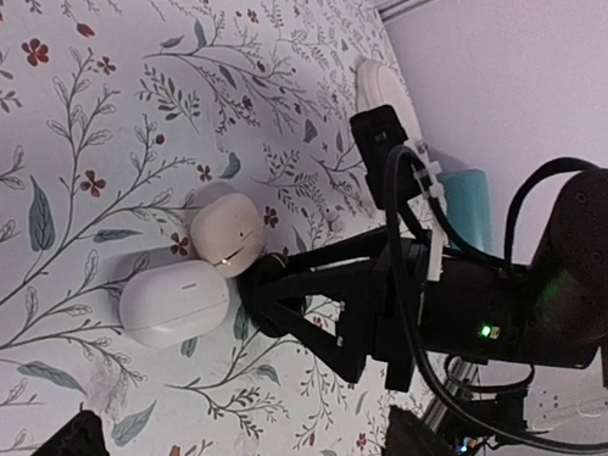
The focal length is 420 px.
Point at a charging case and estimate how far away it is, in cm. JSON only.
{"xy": [172, 302], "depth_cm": 19.5}
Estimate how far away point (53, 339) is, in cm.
16.9
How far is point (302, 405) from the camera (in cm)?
28.8
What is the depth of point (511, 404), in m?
0.47
